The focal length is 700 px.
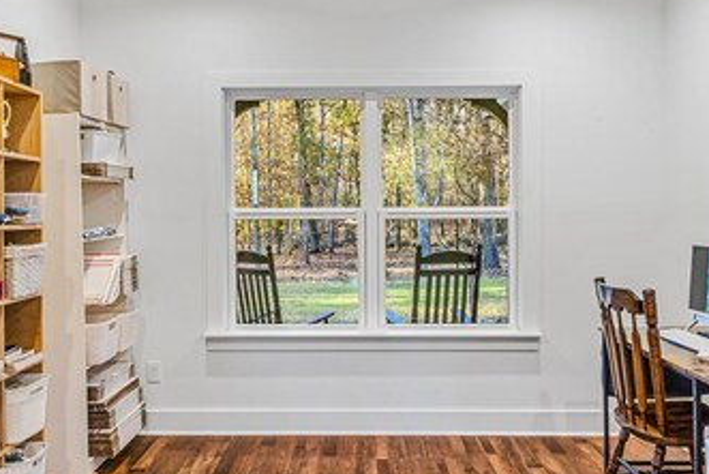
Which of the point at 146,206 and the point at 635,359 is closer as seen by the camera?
the point at 635,359

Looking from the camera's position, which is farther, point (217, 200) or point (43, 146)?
point (217, 200)

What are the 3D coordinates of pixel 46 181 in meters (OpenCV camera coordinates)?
(-1.52, -0.28, 3.43)

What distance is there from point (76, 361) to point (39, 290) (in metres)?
0.64

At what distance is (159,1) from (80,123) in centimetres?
111

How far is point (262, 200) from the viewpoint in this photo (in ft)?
14.5

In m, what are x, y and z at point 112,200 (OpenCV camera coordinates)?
(-1.40, -0.21, 4.04)

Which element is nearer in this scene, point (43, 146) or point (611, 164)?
point (43, 146)

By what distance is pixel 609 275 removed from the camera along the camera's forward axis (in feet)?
13.9

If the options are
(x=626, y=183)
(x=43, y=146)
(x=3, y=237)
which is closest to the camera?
(x=3, y=237)

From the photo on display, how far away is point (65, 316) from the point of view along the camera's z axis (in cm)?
348

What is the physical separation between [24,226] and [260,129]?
1802 mm

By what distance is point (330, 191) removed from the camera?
14.5ft

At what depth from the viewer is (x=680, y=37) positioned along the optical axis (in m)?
4.03

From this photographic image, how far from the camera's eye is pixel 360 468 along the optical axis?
148 inches

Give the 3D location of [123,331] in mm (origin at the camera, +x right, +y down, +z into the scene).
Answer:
(-1281, 519, 3889)

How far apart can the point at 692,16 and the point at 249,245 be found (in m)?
2.89

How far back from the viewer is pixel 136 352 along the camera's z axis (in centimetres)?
424

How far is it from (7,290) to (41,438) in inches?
31.5

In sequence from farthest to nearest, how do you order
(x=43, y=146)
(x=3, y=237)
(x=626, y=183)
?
1. (x=626, y=183)
2. (x=43, y=146)
3. (x=3, y=237)

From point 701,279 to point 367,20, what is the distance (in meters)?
2.34

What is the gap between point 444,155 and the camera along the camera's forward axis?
439 cm

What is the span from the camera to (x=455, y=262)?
4.44m
